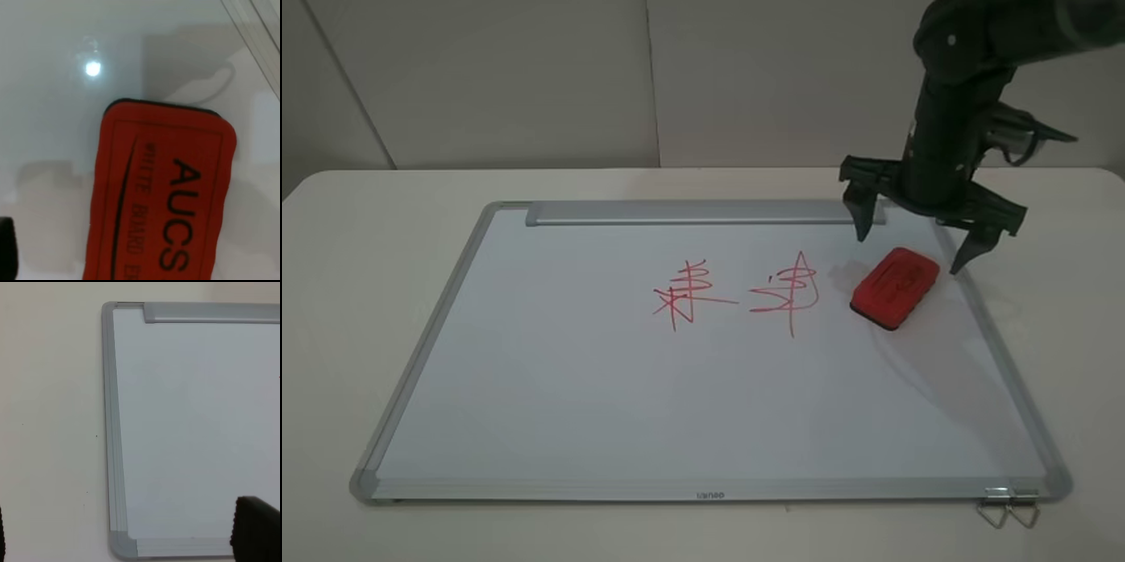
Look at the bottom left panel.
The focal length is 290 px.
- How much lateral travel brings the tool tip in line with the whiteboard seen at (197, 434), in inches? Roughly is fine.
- 5 inches to the right.
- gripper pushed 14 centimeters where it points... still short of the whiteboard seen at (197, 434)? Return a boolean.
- True
